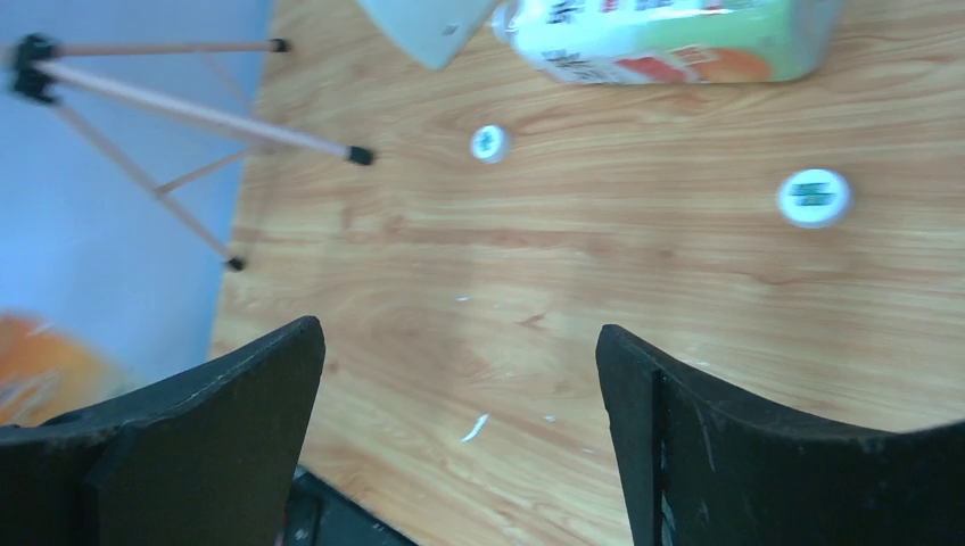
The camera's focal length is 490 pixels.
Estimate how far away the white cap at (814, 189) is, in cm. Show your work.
Actual size: about 3.1 cm
Edge pixels: (814, 168), (814, 228)
Size in the image = 228 - 168 = 60 px
Depth = focal length * actual size / size in the image = 490 * 3.1 / 60 = 25.3 cm
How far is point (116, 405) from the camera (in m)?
0.083
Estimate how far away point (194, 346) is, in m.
0.760
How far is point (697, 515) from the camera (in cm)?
8.1
